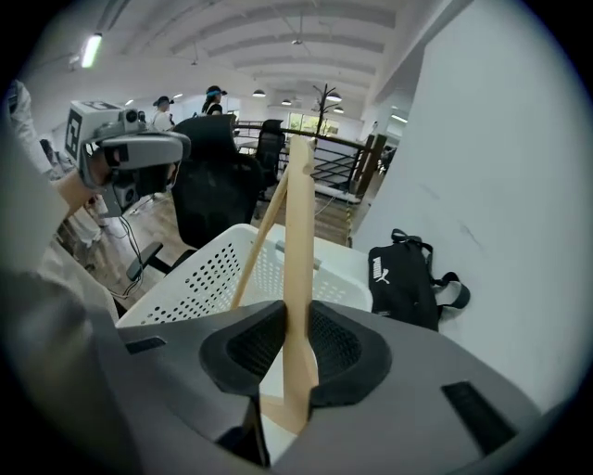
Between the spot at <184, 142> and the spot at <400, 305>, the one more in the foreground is the spot at <184, 142>.
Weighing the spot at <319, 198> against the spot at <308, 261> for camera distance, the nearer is the spot at <308, 261>.
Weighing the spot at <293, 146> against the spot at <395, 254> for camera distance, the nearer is the spot at <293, 146>.
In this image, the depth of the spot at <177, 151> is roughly 10.4cm.
